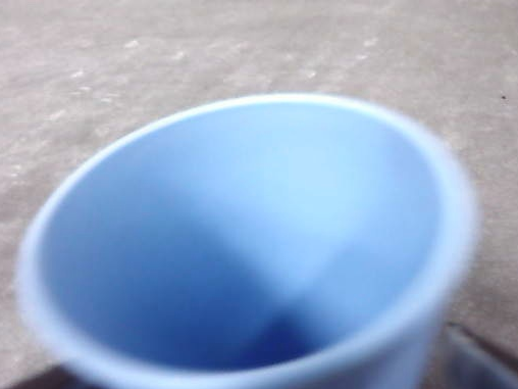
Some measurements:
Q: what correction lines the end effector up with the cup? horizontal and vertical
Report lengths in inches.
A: Left by 0.6in and up by 0.7in
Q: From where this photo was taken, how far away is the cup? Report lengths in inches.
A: About 5.2in
